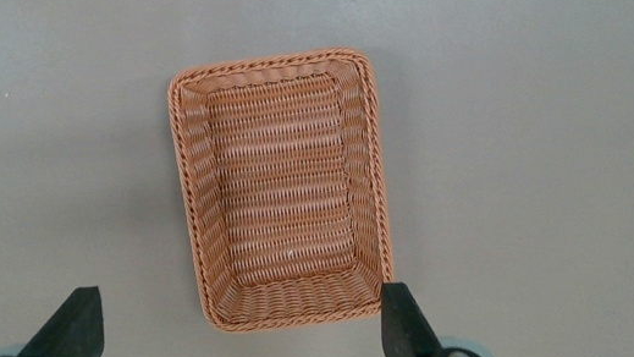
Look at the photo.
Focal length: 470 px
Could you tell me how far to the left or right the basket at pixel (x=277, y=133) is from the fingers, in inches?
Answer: right 0.8
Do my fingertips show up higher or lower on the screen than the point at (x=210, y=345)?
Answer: higher
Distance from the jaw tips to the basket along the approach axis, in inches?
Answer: 16.9
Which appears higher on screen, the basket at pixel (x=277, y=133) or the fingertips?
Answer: the basket at pixel (x=277, y=133)
